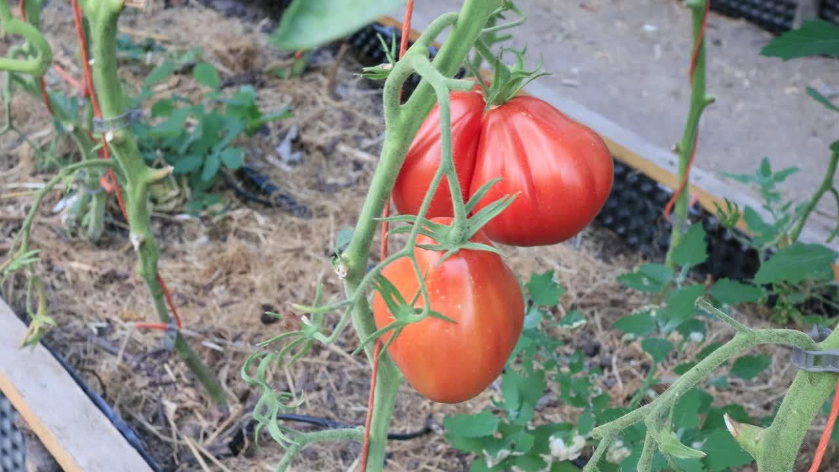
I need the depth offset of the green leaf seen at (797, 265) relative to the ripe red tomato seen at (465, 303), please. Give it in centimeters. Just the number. 25.5
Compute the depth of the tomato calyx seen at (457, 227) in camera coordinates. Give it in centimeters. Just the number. 53.8
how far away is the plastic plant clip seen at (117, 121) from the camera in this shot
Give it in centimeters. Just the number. 78.1
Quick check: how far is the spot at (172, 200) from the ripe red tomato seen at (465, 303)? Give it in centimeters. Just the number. 68.0
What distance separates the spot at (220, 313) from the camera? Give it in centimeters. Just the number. 103.9
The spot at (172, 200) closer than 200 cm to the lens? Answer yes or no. Yes
